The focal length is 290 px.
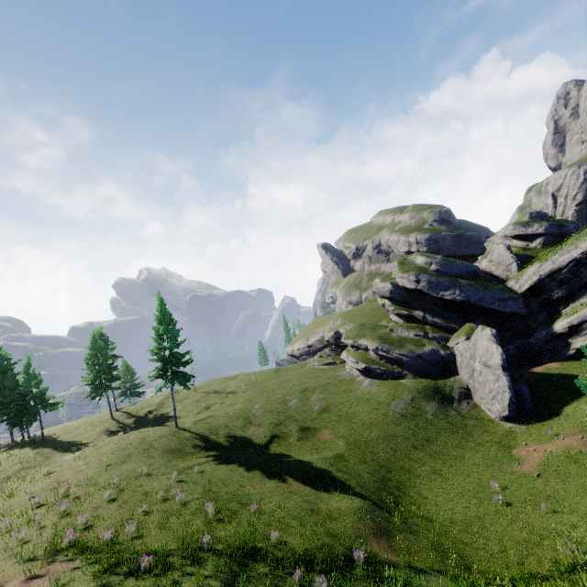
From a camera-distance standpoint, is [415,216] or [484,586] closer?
[484,586]

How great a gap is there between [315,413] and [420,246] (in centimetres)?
4196

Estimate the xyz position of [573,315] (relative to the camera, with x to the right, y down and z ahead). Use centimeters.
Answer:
(2870, 230, 3006)

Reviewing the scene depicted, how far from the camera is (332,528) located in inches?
679

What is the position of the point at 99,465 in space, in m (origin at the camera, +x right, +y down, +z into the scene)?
(-16.92, 15.00, 25.59)

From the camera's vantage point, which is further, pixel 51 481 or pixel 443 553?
pixel 51 481

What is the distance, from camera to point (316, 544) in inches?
623

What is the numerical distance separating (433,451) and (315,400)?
14593 millimetres

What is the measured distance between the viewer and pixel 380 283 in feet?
146

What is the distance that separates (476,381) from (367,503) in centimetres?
1961

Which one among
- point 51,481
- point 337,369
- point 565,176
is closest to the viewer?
point 51,481

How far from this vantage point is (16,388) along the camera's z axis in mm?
36750

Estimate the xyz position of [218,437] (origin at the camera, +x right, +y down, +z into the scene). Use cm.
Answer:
(-787, 1512, 3091)

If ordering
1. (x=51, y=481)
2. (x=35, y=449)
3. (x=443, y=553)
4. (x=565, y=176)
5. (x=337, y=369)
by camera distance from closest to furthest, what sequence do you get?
(x=443, y=553), (x=51, y=481), (x=35, y=449), (x=337, y=369), (x=565, y=176)

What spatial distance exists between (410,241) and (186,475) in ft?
187

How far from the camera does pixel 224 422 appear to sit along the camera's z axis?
34062 mm

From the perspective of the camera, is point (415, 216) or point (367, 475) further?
point (415, 216)

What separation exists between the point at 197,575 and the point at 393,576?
9137 mm

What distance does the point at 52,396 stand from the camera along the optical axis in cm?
3888

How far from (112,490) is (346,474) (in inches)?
690

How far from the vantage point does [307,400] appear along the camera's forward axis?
37.7 meters

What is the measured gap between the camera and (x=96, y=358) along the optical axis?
42.6m

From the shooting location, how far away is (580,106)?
79.4 meters
